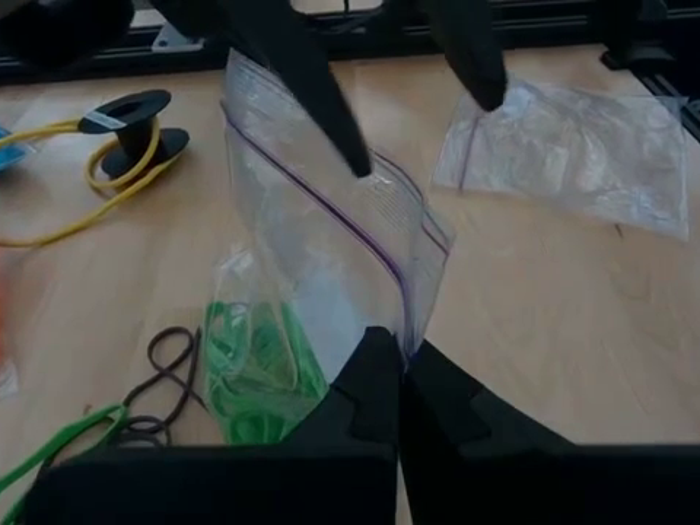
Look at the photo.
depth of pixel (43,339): 253 millimetres
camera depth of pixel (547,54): 443 millimetres
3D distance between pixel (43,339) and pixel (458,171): 273 millimetres
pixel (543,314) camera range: 245 millimetres
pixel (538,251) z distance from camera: 275 millimetres
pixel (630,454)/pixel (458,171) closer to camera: Pixel (630,454)
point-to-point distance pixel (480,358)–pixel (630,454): 202 millimetres
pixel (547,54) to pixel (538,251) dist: 265 millimetres
